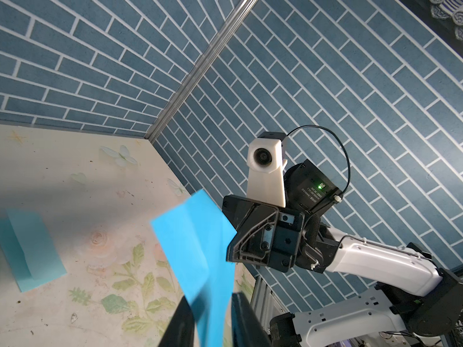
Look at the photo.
Work out how far the paper at (20, 230) is from the camera's viewpoint.
Answer: around 12.4 inches
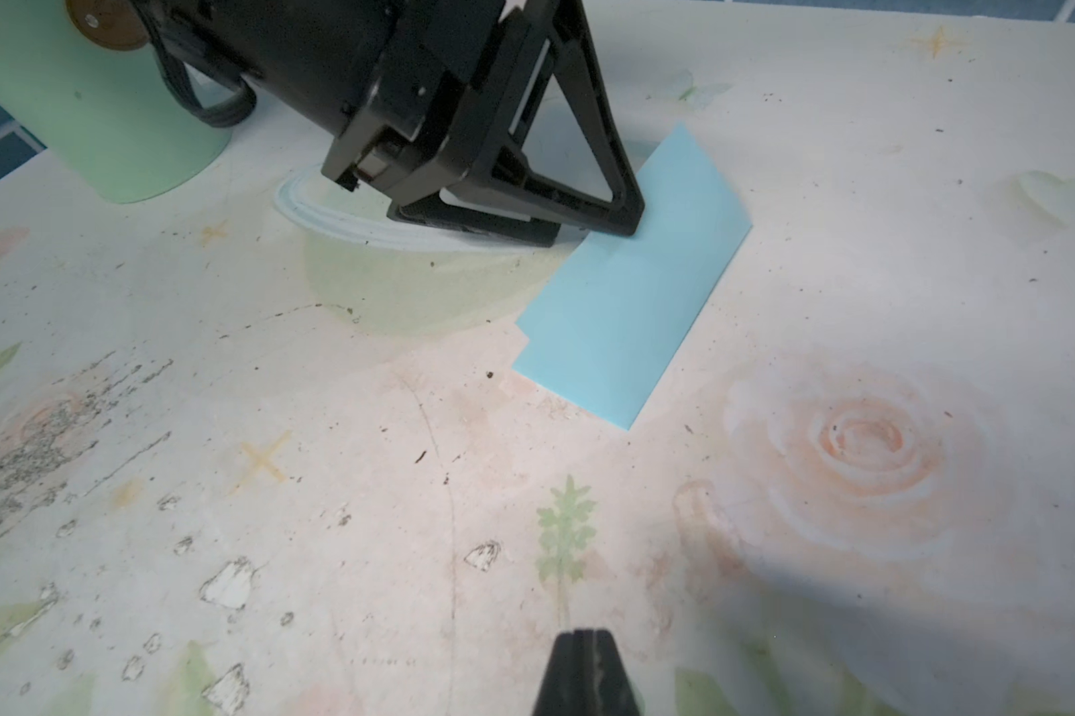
Work out how far the light blue paper at (609, 319) is from the camera's viewpoint.
Answer: around 7.6 inches
